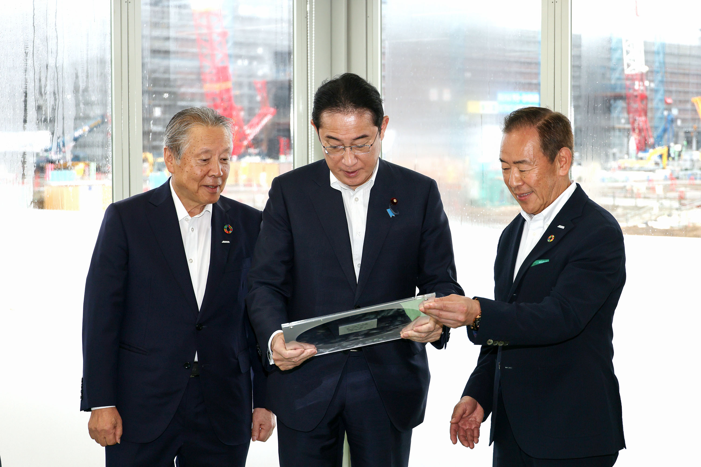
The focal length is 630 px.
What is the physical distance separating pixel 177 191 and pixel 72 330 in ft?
4.45

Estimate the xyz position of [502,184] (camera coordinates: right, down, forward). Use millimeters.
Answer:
(890, -289, 3682)

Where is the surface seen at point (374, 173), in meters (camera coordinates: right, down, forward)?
(0.09, -0.21, 2.24)

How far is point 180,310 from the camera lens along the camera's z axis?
7.46 ft

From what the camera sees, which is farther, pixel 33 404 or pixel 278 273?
pixel 33 404

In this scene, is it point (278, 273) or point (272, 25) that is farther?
point (272, 25)

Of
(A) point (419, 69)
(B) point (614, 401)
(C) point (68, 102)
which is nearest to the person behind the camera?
(B) point (614, 401)

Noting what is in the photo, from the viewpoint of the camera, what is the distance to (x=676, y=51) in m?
3.15

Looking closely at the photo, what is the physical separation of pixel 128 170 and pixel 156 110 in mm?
371

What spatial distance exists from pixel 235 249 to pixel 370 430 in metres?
0.84

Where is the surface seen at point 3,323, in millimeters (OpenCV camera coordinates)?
(-1696, 441, 3066)

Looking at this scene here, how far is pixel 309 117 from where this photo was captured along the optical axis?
13.5 feet

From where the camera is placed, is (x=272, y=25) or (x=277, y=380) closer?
(x=277, y=380)

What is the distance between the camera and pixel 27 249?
10.2 ft

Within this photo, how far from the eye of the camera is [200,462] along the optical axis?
2285 millimetres

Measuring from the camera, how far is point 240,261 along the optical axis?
241cm

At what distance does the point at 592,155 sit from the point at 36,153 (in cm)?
287

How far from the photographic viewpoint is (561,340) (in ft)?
6.32

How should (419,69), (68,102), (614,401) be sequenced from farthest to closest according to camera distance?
(419,69) > (68,102) > (614,401)

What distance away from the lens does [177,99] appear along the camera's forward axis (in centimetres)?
350

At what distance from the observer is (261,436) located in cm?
245

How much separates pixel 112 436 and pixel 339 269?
1.01 meters

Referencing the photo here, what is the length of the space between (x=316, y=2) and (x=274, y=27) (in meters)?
0.32
